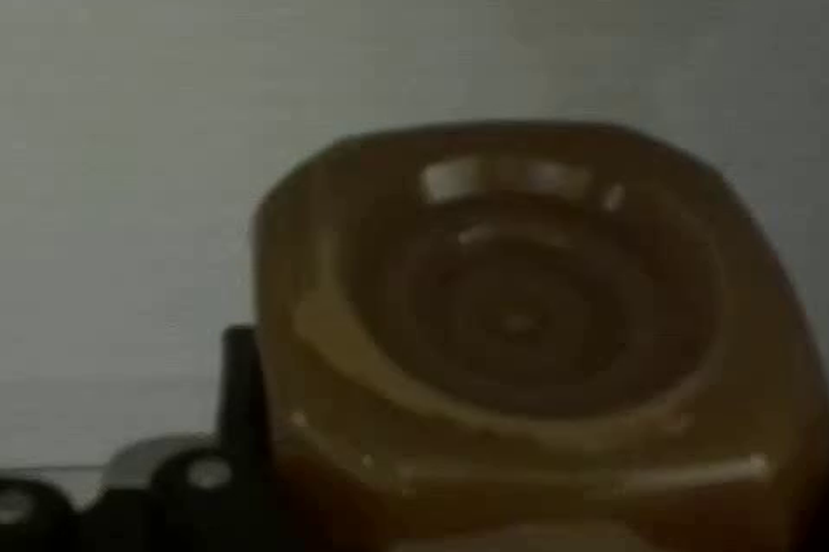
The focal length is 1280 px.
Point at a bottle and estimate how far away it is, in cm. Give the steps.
Location: (554, 427)
Edges: (275, 439), (820, 368)
Apparent size = sqrt((820 - 275)^2 + (439 - 368)^2) = 550 px
Real size ≈ 5.7 cm
Depth = focal length * real size / apparent size = 1280 * 5.7 / 550 = 13.3 cm
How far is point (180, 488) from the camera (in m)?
0.121
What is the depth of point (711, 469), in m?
0.123
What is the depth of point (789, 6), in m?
0.397
